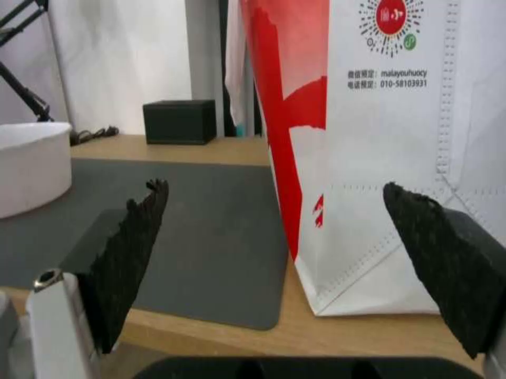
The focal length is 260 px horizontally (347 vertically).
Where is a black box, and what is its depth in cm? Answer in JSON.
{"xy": [187, 121], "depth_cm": 78.2}
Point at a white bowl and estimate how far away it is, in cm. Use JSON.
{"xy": [36, 170], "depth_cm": 43.1}
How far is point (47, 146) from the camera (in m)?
0.44
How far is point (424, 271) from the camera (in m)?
0.10
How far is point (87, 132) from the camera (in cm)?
99.9
